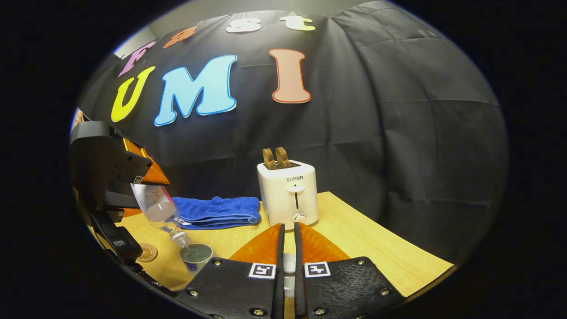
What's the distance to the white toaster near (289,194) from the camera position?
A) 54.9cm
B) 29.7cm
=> B) 29.7cm
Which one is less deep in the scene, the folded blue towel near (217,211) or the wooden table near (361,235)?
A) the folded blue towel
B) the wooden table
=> B) the wooden table
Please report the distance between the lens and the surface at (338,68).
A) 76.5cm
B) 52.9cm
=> B) 52.9cm
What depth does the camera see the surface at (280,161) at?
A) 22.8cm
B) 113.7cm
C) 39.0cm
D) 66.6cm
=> C) 39.0cm
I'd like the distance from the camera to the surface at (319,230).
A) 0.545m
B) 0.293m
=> B) 0.293m
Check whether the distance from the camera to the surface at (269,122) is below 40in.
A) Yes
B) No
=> A) Yes
